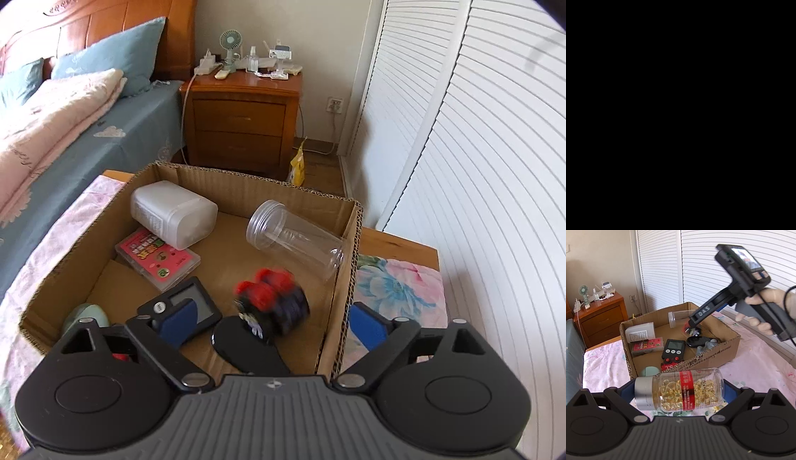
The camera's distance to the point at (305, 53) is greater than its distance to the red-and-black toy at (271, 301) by 838 mm.
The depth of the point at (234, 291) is 253 mm.
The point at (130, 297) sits 233 mm from the camera.
